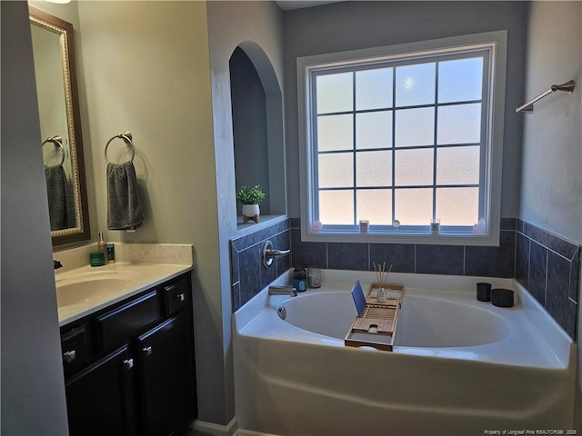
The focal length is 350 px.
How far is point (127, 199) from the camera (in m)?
1.906
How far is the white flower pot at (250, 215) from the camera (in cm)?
232.8
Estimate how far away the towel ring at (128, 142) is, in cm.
195.1
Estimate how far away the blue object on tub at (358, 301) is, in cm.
218.4
